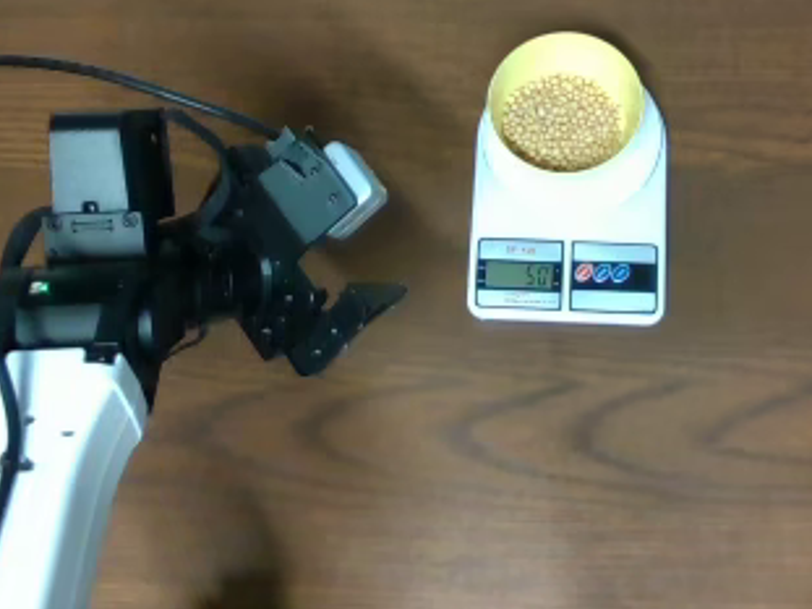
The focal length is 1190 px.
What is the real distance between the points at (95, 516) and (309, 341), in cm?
22.1
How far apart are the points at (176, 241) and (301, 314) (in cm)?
8.2
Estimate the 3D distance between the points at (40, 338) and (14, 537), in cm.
9.8
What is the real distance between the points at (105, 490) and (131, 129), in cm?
18.7
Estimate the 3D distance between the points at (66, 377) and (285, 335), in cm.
18.9
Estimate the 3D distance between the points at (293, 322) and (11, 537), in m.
0.244
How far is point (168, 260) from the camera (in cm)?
63.5
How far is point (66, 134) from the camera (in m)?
0.586
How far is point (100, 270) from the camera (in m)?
0.557
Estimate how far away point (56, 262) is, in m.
0.597
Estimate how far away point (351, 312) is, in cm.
69.4
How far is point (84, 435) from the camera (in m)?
0.501
